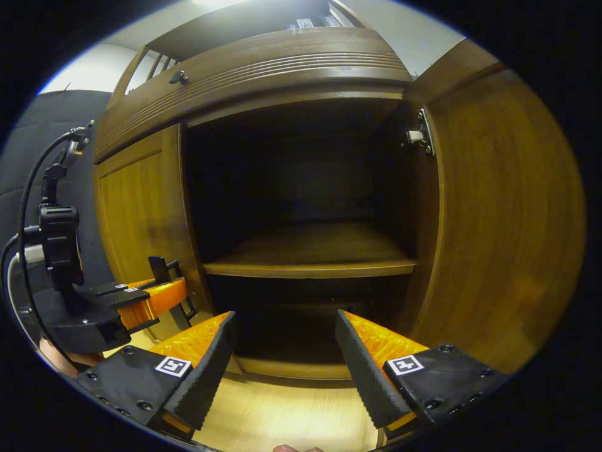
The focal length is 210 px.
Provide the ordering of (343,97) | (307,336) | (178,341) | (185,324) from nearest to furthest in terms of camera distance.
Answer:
1. (178,341)
2. (343,97)
3. (185,324)
4. (307,336)

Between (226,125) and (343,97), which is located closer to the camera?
(343,97)

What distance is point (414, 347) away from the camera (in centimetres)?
7.8

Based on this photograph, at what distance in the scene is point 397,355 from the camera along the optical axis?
2.96 inches

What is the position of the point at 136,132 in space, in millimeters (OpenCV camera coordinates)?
(-235, -160, 187)

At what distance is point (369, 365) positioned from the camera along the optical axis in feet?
0.23

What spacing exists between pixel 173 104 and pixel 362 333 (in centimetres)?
33.0

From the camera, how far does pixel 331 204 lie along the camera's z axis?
0.53 meters

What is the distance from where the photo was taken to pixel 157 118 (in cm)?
17.9

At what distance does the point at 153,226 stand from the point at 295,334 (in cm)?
37.8

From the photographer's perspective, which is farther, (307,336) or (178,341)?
(307,336)

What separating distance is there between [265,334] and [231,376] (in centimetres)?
16.5

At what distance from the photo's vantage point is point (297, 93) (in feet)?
0.53

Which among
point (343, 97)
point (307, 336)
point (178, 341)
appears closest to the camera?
point (178, 341)

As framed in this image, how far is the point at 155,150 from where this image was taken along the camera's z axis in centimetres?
19.1

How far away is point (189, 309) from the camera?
0.23 meters

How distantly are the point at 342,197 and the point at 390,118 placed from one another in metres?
0.32

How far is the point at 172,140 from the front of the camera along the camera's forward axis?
185mm

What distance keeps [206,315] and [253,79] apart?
0.35 meters

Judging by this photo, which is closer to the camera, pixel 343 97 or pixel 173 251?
pixel 343 97

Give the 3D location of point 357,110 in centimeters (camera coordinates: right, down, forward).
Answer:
(7.2, -16.2, 20.3)

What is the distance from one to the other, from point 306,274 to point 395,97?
0.766 feet

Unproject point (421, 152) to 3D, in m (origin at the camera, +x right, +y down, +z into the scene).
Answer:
(0.121, -0.082, 0.161)
